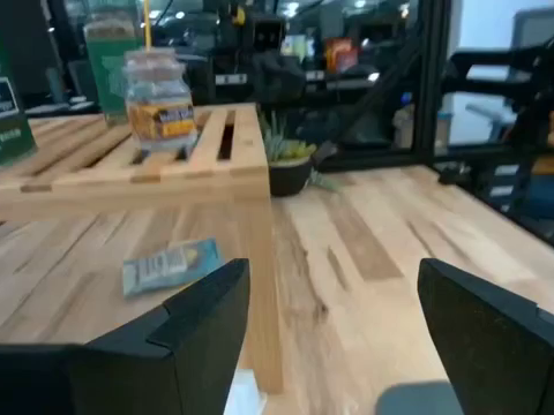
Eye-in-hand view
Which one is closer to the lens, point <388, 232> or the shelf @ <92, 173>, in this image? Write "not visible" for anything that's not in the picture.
The nearer one is the shelf @ <92, 173>.
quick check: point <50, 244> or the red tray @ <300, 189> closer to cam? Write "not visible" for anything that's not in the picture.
not visible
